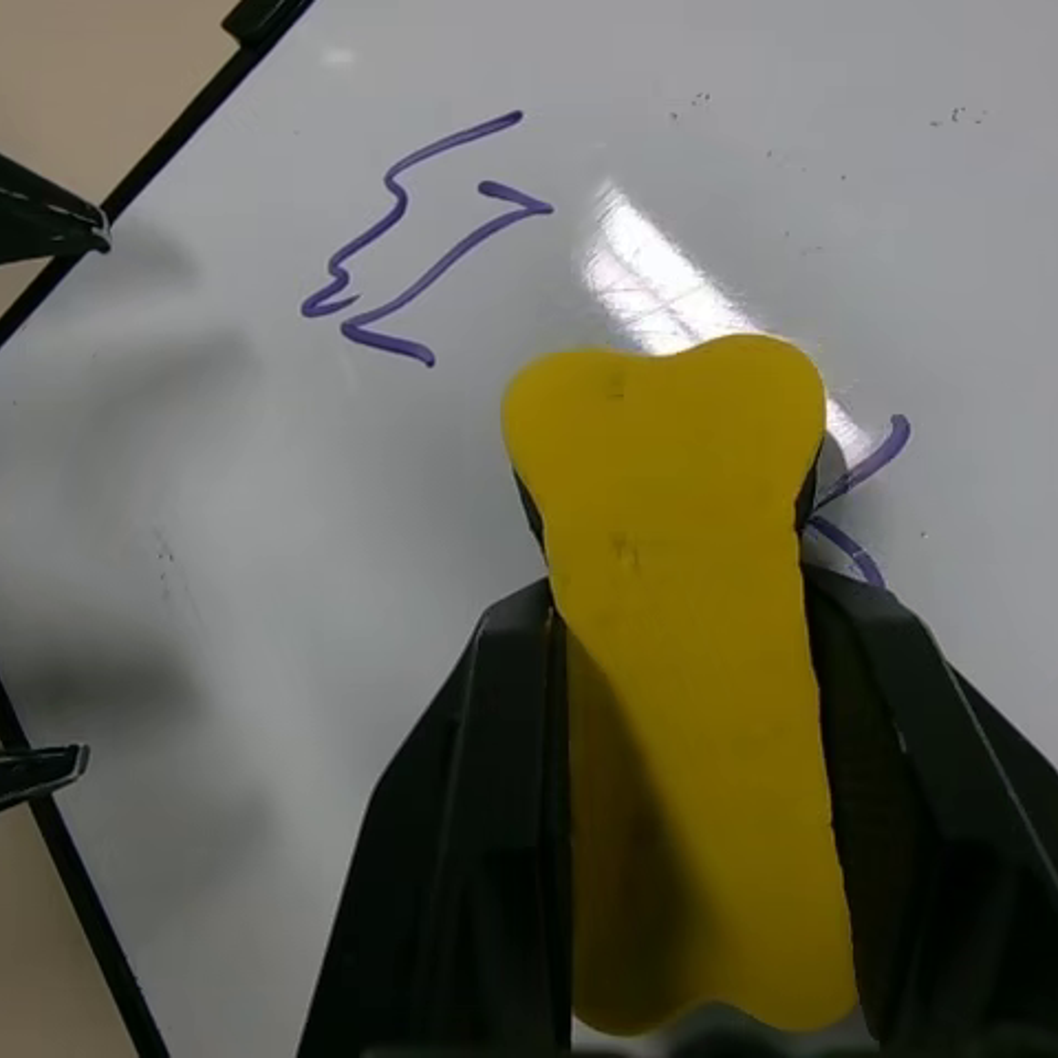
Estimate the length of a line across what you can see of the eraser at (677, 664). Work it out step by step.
Actual size ≈ 6.5 cm
Endpoints: (660, 355), (696, 1004)
Apparent size = √((696 - 660)² + (1004 - 355)²) = 650 px
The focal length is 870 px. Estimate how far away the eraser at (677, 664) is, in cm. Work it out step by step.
Depth = focal length × actual size / apparent size = 870 × 6.5 / 650 = 8.7 cm
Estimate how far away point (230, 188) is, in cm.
15.3
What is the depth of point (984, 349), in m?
0.11
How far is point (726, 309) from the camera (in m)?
0.12
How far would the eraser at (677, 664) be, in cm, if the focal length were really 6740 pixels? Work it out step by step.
Depth = focal length × actual size / apparent size = 6740 × 6.5 / 650 = 67.4 cm
